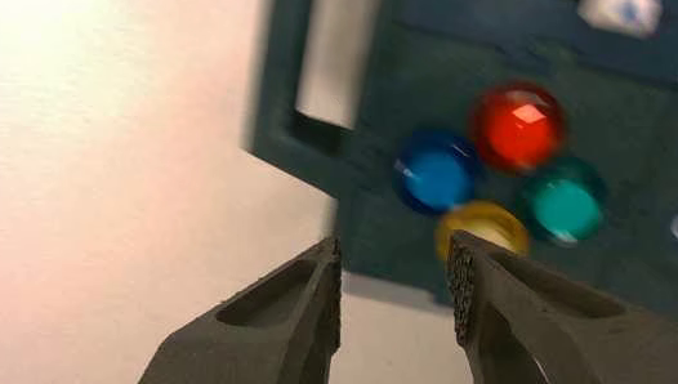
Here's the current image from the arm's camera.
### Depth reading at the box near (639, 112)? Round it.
The box near (639, 112) sits about 0.20 m away.

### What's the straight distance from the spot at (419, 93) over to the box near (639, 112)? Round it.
~0.08 m

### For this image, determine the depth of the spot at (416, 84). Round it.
The spot at (416, 84) sits about 0.21 m away.

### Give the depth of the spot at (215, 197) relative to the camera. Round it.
Estimated at 0.33 m.

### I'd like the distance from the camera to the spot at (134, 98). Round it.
0.31 m or so.

